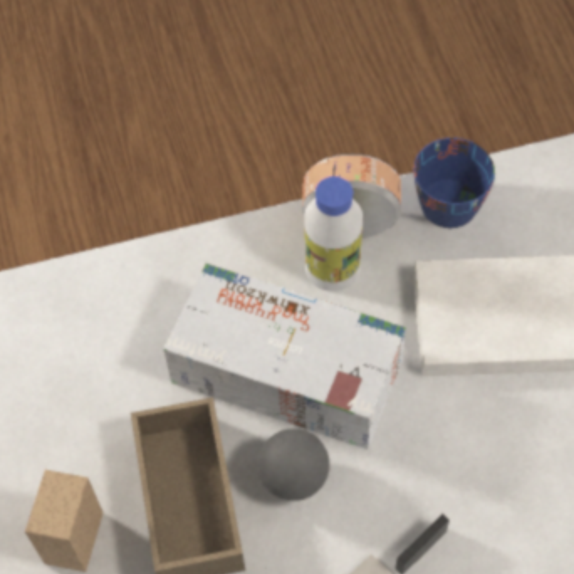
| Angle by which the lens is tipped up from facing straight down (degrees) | 31 |
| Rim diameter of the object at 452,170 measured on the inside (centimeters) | 6.8 |
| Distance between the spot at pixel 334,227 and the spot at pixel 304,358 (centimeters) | 11.0 |
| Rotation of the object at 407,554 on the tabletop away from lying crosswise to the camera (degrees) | 44 |
